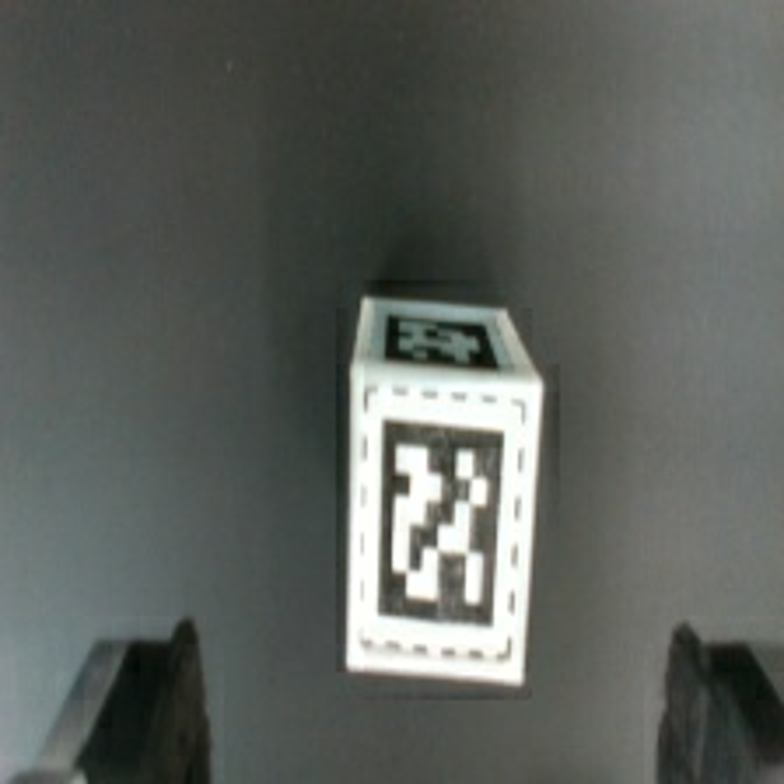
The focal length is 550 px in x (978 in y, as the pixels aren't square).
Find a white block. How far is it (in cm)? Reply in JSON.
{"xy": [446, 397], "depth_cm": 8.8}
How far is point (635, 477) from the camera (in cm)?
12.3
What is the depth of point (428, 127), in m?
0.111
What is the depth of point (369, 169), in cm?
11.3
